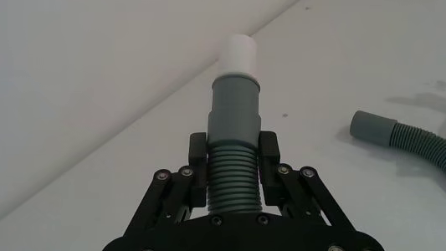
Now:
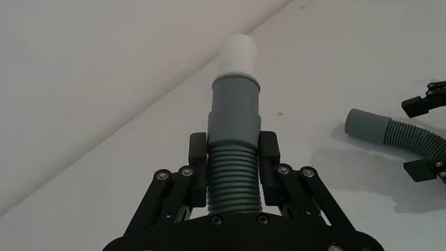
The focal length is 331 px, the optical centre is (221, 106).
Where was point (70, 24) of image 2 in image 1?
[75, 26]
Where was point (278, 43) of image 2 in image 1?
[282, 45]
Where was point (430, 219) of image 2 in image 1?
[436, 223]
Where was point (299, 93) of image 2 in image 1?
[304, 95]
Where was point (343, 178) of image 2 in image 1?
[348, 181]
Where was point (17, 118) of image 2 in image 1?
[22, 119]
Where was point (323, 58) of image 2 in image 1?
[328, 59]
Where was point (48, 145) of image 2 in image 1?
[52, 146]
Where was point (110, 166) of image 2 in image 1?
[113, 168]
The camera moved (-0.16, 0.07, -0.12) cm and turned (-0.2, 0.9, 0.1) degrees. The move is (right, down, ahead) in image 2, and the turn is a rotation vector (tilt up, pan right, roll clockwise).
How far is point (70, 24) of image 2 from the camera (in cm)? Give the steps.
Same point in image 1: (75, 26)
Lens distortion: small
Without the rotation = (75, 26) rotated by (0.2, -0.9, -0.1) degrees = (68, 24)
Disparity in x = 68 - 70 = -2 px, too small to triangulate
Estimated depth ≈ 30.1 cm
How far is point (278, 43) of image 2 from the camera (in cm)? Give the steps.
Same point in image 1: (282, 45)
Lens distortion: small
Without the rotation = (282, 45) rotated by (0.2, -0.9, -0.1) degrees = (277, 44)
Disparity in x = 277 - 278 = -1 px, too small to triangulate
Estimated depth ≈ 46.5 cm
